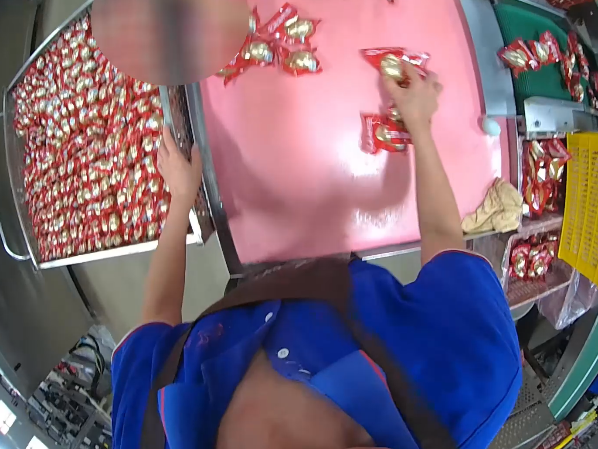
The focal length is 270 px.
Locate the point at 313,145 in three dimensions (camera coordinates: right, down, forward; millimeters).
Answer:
(32, -175, 575)

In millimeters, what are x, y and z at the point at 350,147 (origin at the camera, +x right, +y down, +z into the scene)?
(115, -171, 573)

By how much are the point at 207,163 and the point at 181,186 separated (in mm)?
143

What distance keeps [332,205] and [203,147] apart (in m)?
0.335

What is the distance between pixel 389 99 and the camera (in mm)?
501

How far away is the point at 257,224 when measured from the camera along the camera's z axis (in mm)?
647

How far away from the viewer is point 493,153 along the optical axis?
1.784ft

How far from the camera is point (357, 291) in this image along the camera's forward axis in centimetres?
27.4

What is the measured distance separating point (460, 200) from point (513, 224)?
0.618ft

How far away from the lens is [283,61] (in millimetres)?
499

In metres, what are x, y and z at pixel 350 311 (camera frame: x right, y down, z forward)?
(0.047, 0.081, 0.237)

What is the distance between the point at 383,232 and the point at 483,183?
307 millimetres

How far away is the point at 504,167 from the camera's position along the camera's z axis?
1.817 feet

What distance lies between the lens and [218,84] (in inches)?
21.23

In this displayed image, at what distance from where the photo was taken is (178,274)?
43.8 centimetres

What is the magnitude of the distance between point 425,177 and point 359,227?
0.231 metres

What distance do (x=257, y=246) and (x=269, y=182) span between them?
0.167 meters

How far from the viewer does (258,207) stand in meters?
0.627
